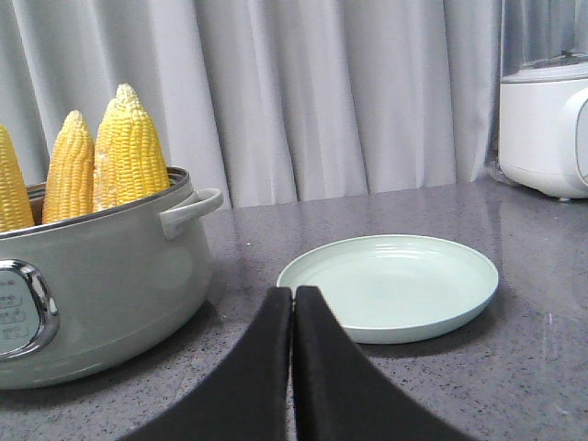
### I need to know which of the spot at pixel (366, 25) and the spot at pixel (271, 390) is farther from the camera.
spot at pixel (366, 25)

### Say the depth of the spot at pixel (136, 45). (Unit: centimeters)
78.6

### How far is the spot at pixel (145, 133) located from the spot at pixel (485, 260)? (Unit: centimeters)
34.5

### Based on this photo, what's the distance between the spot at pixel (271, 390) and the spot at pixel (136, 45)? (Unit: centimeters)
82.3

